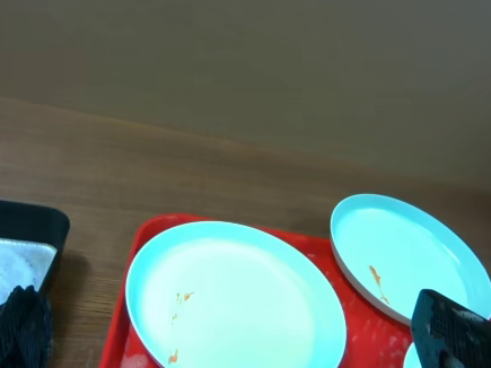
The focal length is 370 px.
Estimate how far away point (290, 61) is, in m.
0.555
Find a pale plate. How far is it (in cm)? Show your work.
Location: (236, 310)
Edge pixels: (126, 300), (340, 303)
Apparent size = √((340 − 126)² + (303 − 300)²) = 214 px
Actual size ≈ 18.0 cm
Distance = focal length × actual size ÷ apparent size = 370 × 18.0 ÷ 214 = 31.1 cm
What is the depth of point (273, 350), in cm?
28.6
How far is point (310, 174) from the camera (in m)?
0.584
